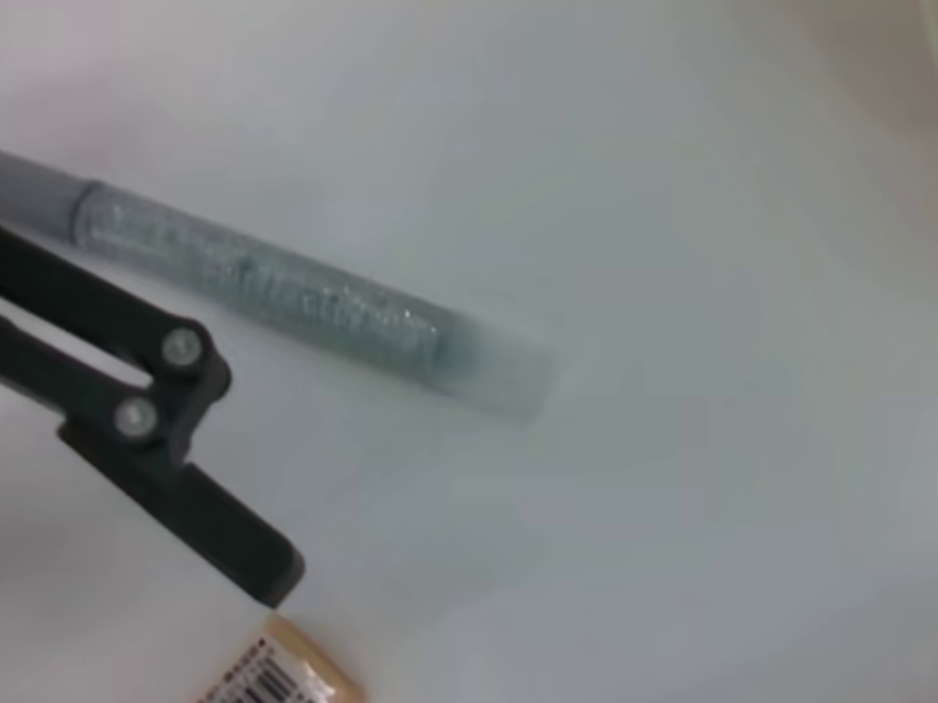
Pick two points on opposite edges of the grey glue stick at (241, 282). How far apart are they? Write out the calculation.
True size ≈ 1.5 cm
Edge pixels: (231, 309), (258, 240)
Size in the image = sqrt((258 - 231)^2 + (309 - 240)^2) = 74 px
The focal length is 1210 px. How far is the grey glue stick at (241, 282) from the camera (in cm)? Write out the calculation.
Distance from the camera = focal length * true size / size in the image = 1210 * 1.5 / 74 = 24.5 cm
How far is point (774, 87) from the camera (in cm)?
25.6
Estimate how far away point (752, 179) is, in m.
0.249
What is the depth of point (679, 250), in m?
0.245
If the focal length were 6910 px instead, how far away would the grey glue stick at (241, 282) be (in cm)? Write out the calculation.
Distance from the camera = focal length * true size / size in the image = 6910 * 1.5 / 74 = 140.1 cm
